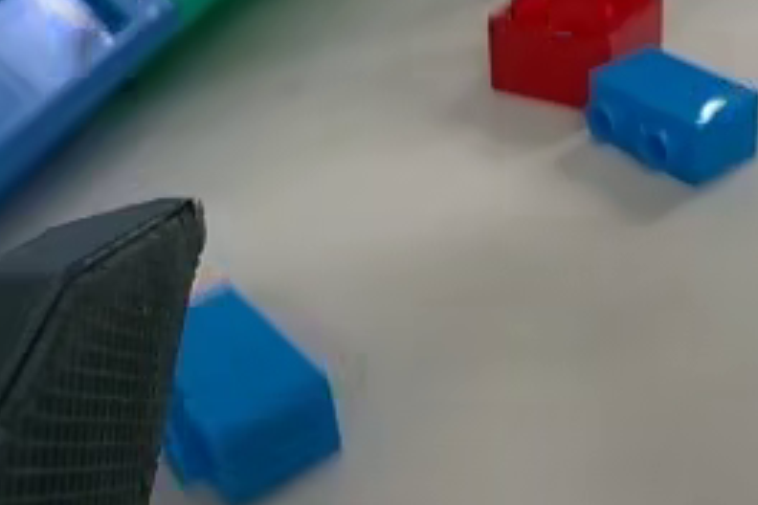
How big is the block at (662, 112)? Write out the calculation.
Actual size ≈ 3.8 cm
Edges: (593, 84), (756, 150)
Size in the image = √((756 − 593)² + (150 − 84)²) = 176 px
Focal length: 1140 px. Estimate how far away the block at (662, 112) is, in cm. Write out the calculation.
Depth = focal length × actual size ÷ size in the image = 1140 × 3.8 ÷ 176 = 24.6 cm
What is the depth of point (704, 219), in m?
0.227
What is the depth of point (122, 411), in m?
0.081
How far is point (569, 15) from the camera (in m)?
0.269
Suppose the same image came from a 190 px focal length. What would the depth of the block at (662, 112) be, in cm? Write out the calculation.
Depth = focal length × actual size ÷ size in the image = 190 × 3.8 ÷ 176 = 4.1 cm
